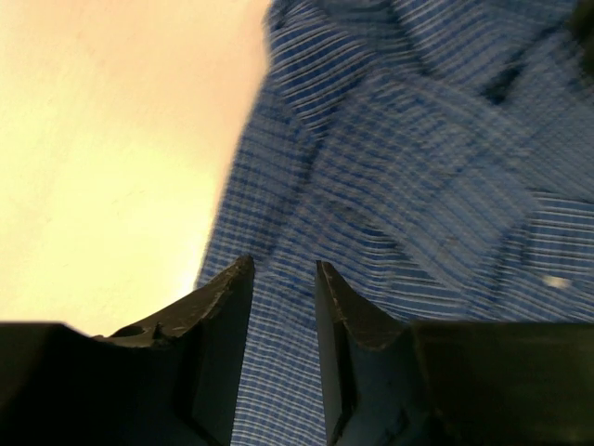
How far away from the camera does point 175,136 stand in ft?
0.769

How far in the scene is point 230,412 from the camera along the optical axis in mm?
108

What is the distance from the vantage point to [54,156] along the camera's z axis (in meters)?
0.231

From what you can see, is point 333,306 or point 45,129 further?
point 45,129

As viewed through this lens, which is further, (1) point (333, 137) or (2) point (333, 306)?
(1) point (333, 137)

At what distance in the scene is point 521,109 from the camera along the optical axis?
222 mm

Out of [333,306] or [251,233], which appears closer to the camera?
[333,306]

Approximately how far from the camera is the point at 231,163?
0.237 m

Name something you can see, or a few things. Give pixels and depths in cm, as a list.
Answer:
- blue shirt (418,149): 21.9 cm

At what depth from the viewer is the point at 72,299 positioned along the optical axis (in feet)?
0.793

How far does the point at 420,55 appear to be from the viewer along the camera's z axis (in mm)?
226

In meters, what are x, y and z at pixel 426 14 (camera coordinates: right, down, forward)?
(0.080, -0.131, 0.223)

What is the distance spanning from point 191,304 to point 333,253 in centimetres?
15.1

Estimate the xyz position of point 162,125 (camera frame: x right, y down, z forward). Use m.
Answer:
(-0.086, -0.064, 0.233)

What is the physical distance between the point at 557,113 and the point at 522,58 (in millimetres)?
42

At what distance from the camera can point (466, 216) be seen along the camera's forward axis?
237 mm

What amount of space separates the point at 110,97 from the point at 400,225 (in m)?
0.203

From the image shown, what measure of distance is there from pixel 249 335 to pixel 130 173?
0.133 metres
